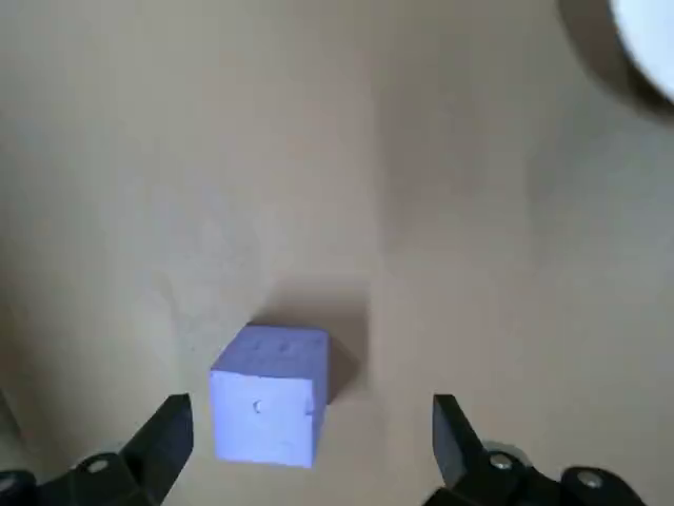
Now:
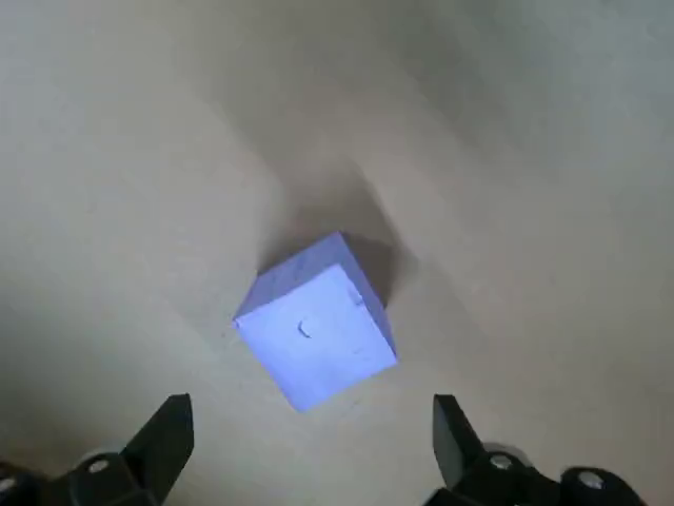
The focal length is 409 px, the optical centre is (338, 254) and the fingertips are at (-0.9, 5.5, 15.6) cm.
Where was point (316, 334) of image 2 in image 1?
[265, 415]
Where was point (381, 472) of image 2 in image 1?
out of view
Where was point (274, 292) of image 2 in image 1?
[251, 365]
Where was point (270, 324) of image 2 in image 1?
[234, 390]
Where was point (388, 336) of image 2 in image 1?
[315, 446]
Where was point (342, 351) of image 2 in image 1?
[276, 437]
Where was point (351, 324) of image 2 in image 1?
[293, 424]
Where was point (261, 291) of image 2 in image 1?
[242, 353]
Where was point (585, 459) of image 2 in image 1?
out of view
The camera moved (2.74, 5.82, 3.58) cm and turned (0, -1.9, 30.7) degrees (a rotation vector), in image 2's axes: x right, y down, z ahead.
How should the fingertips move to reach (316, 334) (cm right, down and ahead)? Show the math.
Same point in image 1: (265, 415)
Lens distortion: small
Corrected for the turn = (265, 415) rotated by (0, 1.9, -30.7) degrees = (370, 426)
Parallax in y = 426 - 334 = 92 px
Pixels from centre = 426 - 254 = 172 px
Depth = (focal length · move down - pixels from centre · move ahead) / parallax = (409 · 5.82 - 172 · 3.58) / 92 = (2380.38 - 615.76) / 92 = 1764.62 / 92 = 19.2 cm
Right of the camera = (x - centre x) · depth / focal length = (316 - 338) · 19.2 / 409 = -1.0 cm
Down from the camera = (y - centre y) · depth / focal length = (334 - 254) · 19.2 / 409 = 3.8 cm
Offset = (right, down, depth) - fingertips = (-1.0, 3.8, 19.2) - (-0.9, 5.5, 15.6) = (-0.1, -1.7, 3.6) cm
Between the fingers? no
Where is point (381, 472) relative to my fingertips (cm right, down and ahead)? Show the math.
Same point in image 1: out of view, so can't triangulate
Depth by eye ≈ 28.9 cm
Right of the camera = (x - centre x) · depth / focal length = (381 - 338) · 28.9 / 409 = 3.0 cm
Down from the camera = (y - centre y) · depth / focal length = (472 - 254) · 28.9 / 409 = 15.4 cm
Offset = (right, down, depth) - fingertips = (3.0, 15.4, 28.9) - (-0.9, 5.5, 15.6) = (3.9, 9.9, 13.3) cm
Between the fingers? no
